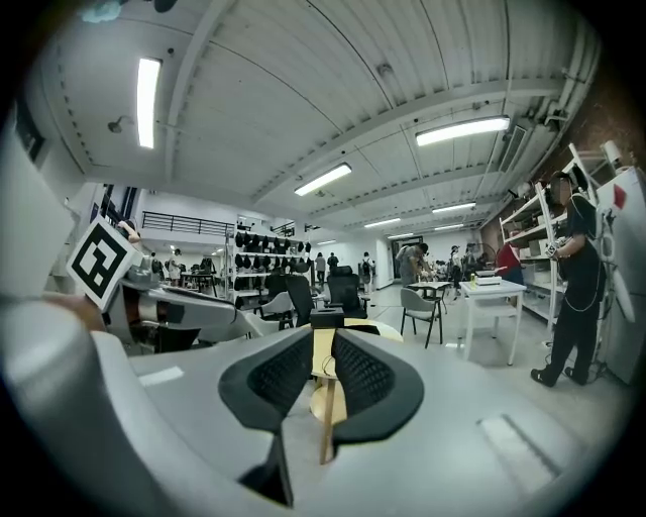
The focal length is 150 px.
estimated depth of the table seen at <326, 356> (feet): 2
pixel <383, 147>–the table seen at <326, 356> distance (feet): 9
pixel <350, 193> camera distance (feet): 12
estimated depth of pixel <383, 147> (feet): 7
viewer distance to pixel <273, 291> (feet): 9
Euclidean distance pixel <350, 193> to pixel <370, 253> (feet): 7
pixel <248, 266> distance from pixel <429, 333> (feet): 10
